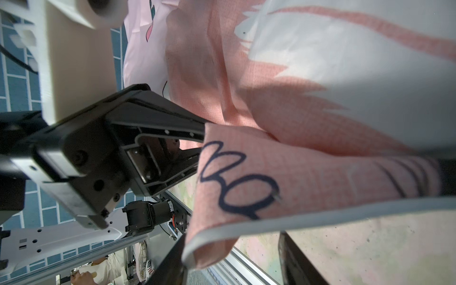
(1) What is the projected distance from the fingertips to the pink pillowcase located at (138, 49) along the approach direction?
Solution: ~36.1 cm
(2) Aligning with the pink pillowcase located at (138, 49). Lateral correction? Vertical correction?
Solution: Left: 21.3 cm, then up: 11.0 cm
